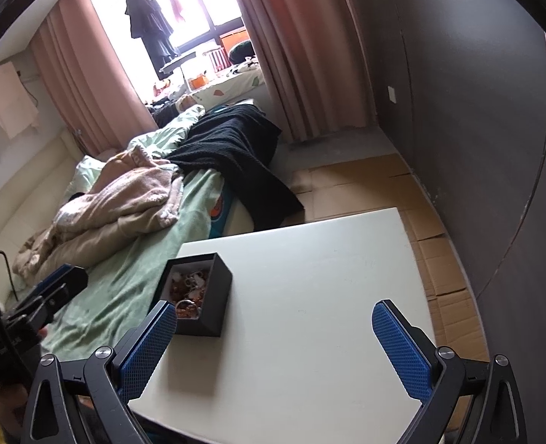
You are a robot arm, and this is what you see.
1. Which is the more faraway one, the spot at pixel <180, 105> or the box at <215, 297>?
Farther: the spot at pixel <180, 105>
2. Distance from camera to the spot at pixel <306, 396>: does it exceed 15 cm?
Yep
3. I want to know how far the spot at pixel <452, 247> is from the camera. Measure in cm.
I'd estimate 68.6 cm.
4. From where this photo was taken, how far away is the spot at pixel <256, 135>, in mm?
About 1132 mm from the camera.
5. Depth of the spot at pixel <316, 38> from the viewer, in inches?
It's roughly 43.5 in from the lens.
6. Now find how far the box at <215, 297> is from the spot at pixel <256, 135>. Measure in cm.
Straight line: 98.5 cm.
